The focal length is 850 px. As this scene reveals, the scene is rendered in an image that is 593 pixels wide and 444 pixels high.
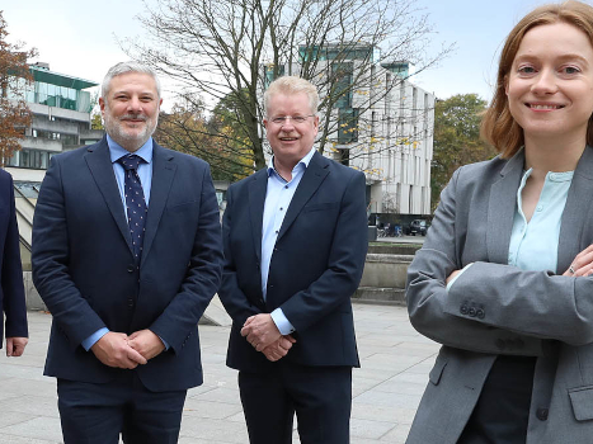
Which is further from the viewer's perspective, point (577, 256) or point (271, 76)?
point (271, 76)

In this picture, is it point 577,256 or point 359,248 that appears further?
point 359,248

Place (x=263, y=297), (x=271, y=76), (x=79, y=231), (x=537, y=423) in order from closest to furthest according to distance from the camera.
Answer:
(x=537, y=423)
(x=79, y=231)
(x=263, y=297)
(x=271, y=76)

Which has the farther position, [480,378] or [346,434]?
[346,434]

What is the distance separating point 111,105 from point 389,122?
839 inches

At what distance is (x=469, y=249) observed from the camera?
2.23m

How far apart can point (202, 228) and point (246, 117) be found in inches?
736

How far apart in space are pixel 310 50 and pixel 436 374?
67.5 ft

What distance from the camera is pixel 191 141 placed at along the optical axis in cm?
2350

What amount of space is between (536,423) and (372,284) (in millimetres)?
14550

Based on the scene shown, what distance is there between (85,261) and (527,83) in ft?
6.19

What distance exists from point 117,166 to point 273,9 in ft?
62.3

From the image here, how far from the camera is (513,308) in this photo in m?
1.99

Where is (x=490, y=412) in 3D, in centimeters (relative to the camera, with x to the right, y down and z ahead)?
(47, 46, 207)

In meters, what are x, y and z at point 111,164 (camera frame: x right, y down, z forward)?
(-0.75, -0.23, 3.44)

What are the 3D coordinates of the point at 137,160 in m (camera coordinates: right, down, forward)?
(-0.66, -0.25, 3.51)

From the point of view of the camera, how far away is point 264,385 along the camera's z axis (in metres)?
3.86

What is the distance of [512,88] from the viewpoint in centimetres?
216

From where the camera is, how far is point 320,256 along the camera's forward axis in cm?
392

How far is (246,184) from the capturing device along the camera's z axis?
162 inches

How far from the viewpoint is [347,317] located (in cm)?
401

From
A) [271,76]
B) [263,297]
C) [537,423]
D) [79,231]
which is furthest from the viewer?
[271,76]

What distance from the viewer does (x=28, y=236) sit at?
45.8 feet
